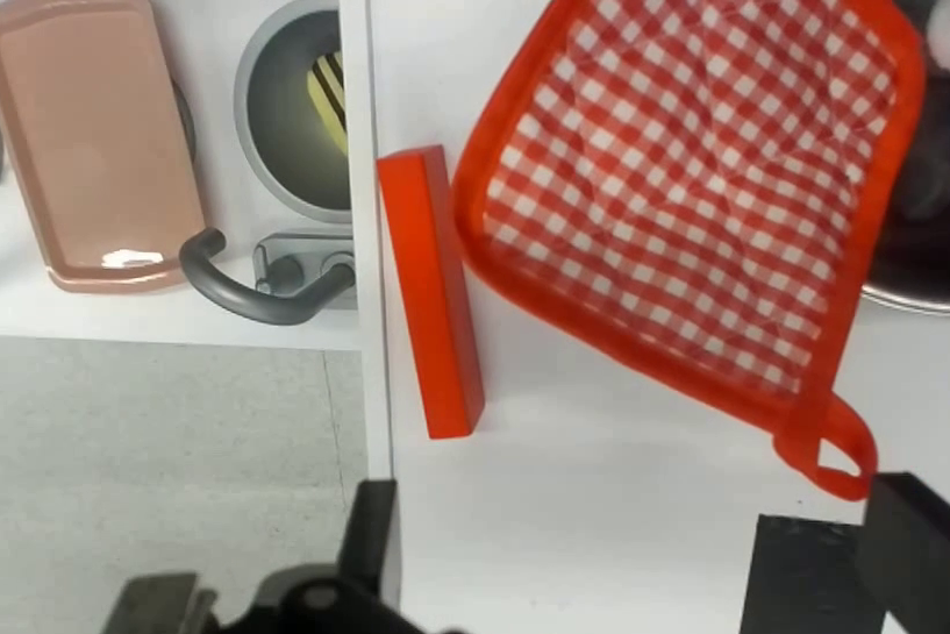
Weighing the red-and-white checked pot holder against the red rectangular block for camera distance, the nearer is the red-and-white checked pot holder.
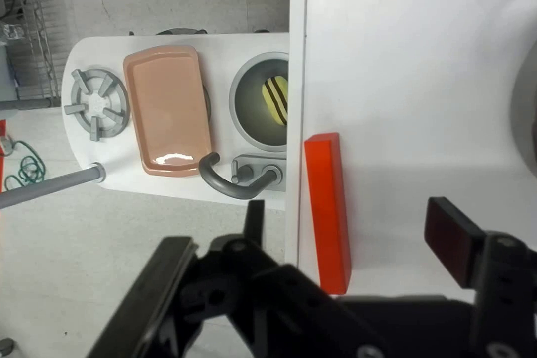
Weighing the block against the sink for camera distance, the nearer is the block.
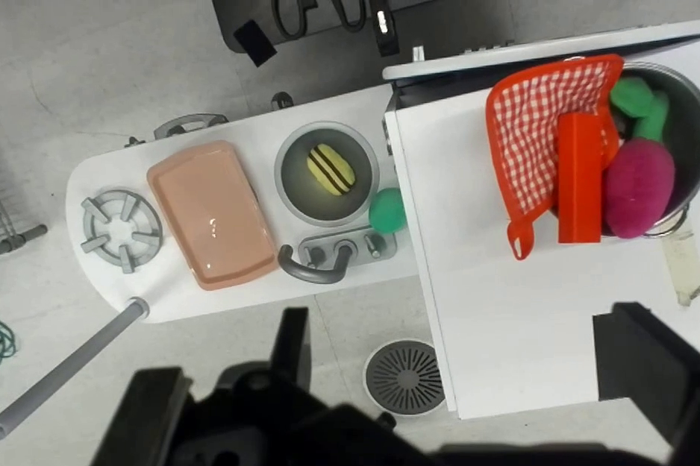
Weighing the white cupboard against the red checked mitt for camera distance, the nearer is the red checked mitt.
